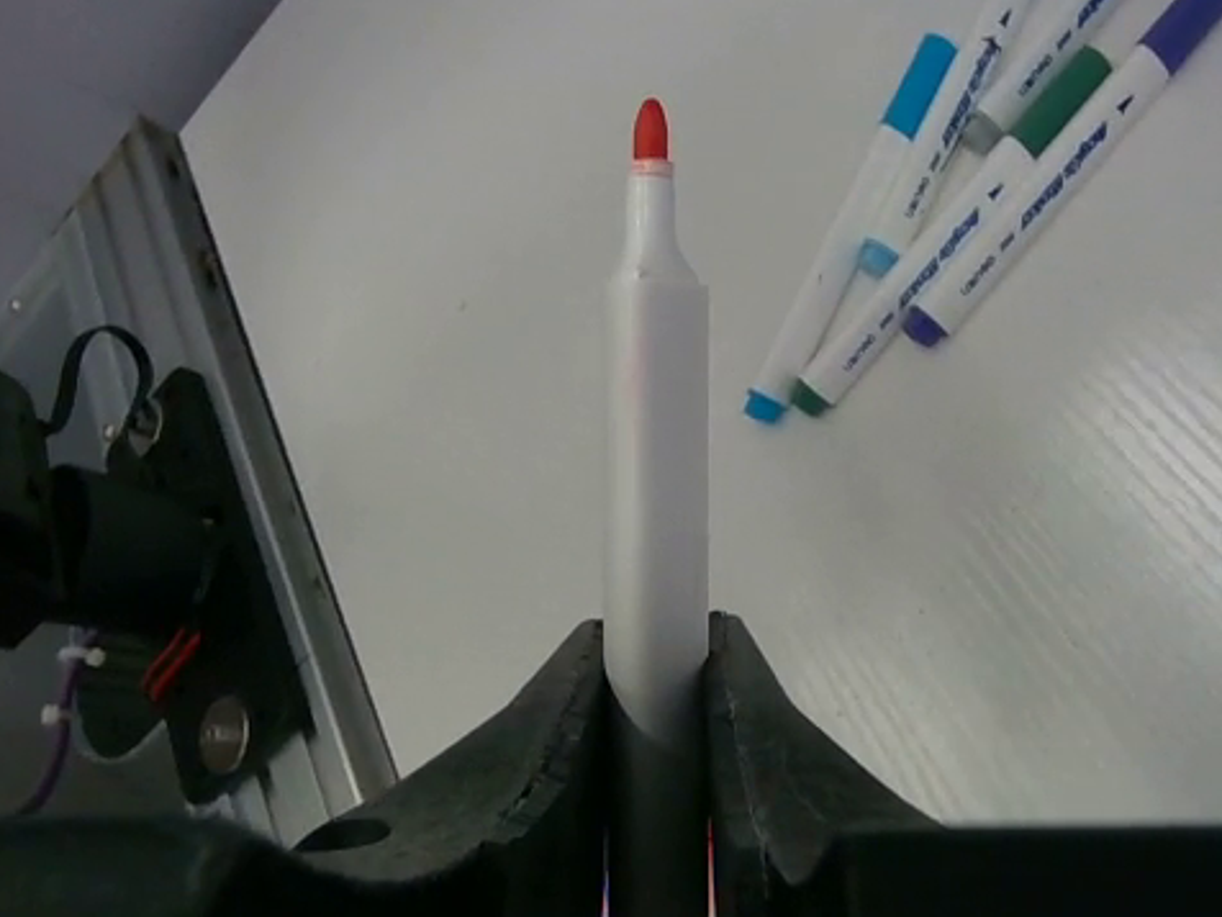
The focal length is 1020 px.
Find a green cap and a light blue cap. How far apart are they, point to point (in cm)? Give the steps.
Green cap: pixel (1084, 75), depth ≈ 26.4 cm
Light blue cap: pixel (930, 62), depth ≈ 28.8 cm
Gap in the image plane ≈ 3.8 cm
Depth gap = 28.8 − 26.4 = 2.4 cm
Straight-line distance = √(gap in the image plane² + depth gap²) = √(3.8² + 2.4²) = 4.5 cm
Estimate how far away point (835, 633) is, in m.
0.274
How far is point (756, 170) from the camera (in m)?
0.324
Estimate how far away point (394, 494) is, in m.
0.383
